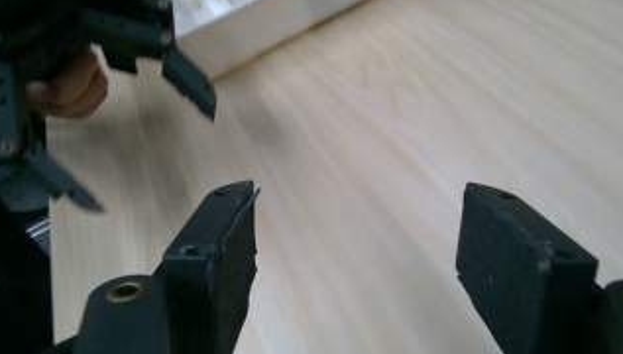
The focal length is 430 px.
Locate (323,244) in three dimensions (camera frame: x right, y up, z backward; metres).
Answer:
(0.006, -0.036, -0.228)

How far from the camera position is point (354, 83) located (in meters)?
0.298

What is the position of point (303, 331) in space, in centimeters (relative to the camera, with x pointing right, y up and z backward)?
(-0.4, -7.4, -20.3)

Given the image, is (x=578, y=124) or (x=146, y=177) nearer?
(x=578, y=124)

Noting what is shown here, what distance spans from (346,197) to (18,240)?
1.486ft

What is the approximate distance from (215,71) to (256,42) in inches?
1.56

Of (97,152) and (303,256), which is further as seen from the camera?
(97,152)

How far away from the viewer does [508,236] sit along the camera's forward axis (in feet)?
0.265

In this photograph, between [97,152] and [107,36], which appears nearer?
[107,36]

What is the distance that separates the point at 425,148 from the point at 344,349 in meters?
0.121

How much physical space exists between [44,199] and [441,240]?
147.5 cm

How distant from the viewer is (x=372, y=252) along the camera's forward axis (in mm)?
217

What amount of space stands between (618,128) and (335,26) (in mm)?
214

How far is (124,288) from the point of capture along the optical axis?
2.71 inches

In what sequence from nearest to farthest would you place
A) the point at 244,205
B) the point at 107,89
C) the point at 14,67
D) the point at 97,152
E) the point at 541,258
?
the point at 541,258, the point at 244,205, the point at 14,67, the point at 107,89, the point at 97,152

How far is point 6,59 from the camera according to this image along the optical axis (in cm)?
21.0

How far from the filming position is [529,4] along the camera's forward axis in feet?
0.976

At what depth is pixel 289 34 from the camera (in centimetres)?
34.0

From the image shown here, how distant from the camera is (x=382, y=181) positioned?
0.242 m

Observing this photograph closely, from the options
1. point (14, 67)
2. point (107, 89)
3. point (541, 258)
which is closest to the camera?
point (541, 258)

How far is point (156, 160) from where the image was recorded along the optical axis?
0.310 meters

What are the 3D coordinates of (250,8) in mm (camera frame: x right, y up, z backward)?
(-43, 120, -306)

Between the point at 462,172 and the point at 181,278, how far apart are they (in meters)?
0.192
